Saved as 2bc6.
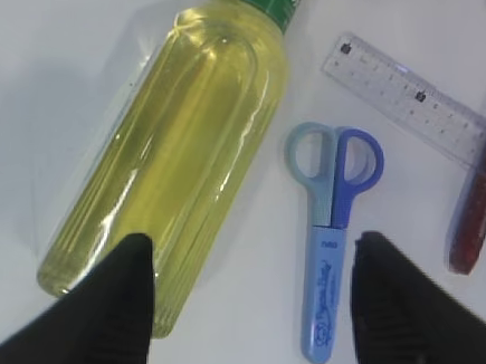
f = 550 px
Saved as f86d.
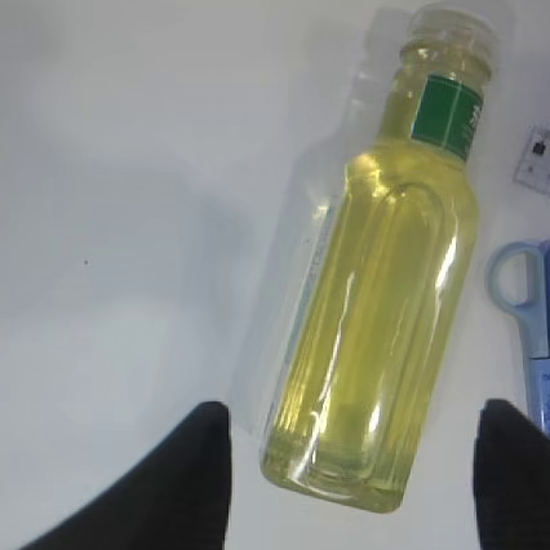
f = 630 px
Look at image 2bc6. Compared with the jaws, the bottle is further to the left in the image.
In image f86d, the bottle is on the right.
